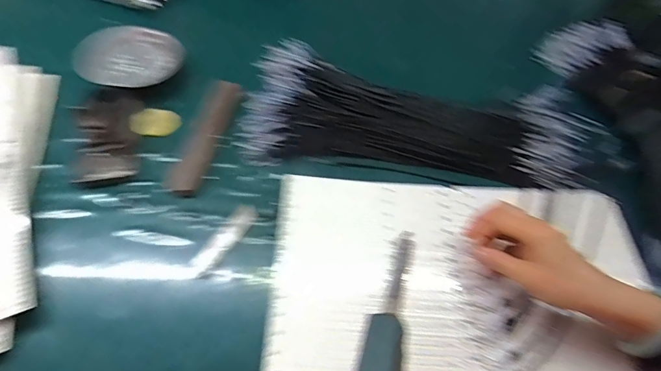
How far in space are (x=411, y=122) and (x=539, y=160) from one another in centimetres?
19.4

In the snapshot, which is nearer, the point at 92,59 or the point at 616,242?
the point at 616,242

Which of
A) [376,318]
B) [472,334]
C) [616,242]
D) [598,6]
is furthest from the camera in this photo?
[598,6]

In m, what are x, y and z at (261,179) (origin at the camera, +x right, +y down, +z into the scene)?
(-0.095, -0.008, 0.515)

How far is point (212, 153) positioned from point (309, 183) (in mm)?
154

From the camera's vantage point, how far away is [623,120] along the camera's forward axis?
57.2cm

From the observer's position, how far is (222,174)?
513 millimetres

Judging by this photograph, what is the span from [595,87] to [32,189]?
0.838 metres

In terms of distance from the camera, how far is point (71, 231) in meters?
0.444

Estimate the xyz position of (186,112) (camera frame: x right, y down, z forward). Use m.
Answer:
(-0.219, -0.111, 0.571)

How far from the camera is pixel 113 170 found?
504 millimetres

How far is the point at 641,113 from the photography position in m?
0.568

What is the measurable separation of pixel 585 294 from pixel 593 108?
15.16 inches

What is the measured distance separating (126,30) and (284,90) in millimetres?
300

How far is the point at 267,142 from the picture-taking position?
0.528m

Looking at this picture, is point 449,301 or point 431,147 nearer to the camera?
point 449,301

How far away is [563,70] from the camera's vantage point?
0.667m

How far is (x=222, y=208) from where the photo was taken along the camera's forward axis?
48.5 cm

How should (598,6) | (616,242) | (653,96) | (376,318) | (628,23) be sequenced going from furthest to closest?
(598,6) → (628,23) → (653,96) → (616,242) → (376,318)

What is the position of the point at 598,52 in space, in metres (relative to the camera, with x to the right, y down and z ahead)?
(0.465, -0.231, 0.653)

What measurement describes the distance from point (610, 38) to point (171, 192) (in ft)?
2.484

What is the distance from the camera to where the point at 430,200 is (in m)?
0.474

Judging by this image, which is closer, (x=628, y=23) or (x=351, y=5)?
(x=628, y=23)
